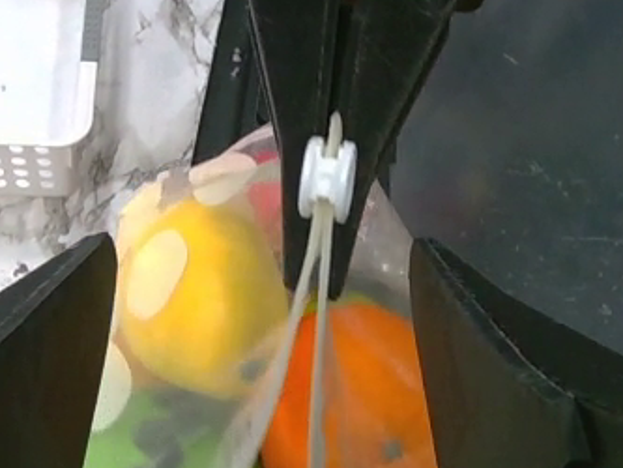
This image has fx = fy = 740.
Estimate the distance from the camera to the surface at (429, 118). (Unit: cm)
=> 61.0cm
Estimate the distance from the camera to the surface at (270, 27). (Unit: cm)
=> 13.6cm
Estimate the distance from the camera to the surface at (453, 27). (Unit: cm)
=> 66.4cm
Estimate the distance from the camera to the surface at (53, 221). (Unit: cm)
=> 49.3cm
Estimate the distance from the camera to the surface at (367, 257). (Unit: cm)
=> 25.5cm
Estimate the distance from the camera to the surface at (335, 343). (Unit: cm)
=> 24.0cm
